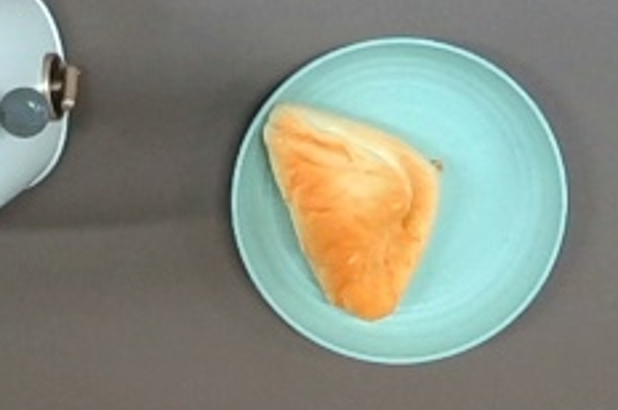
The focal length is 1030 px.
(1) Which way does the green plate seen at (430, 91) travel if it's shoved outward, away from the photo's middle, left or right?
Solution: right
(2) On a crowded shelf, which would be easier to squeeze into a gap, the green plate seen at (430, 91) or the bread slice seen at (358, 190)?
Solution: the bread slice
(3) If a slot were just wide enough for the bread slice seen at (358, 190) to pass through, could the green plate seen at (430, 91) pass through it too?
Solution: no
